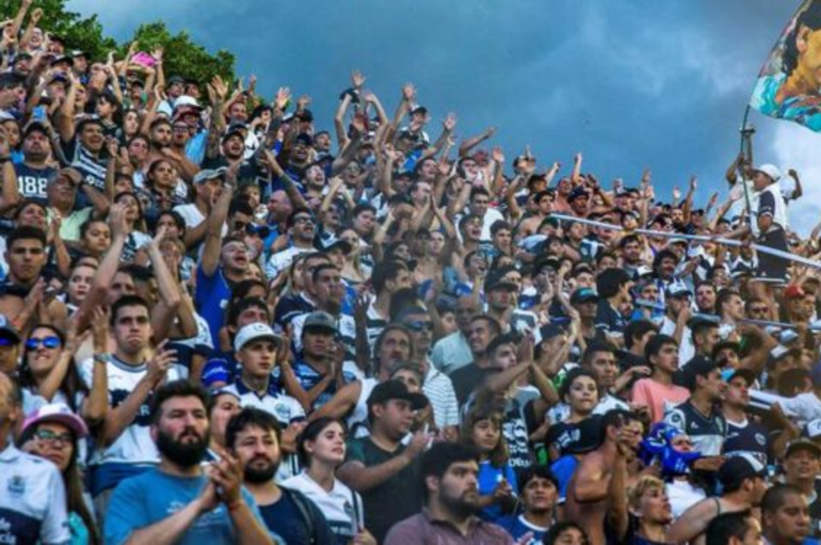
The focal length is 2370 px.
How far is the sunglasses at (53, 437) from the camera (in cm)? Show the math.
Endpoints: (33, 434), (73, 439)
True size ≈ 18.6 cm
Size in pixels = sqrt((73 - 33)^2 + (439 - 434)^2) = 40 px
Depth = focal length * true size / size in pixels = 2370 * 18.6 / 40 = 1102.0 cm
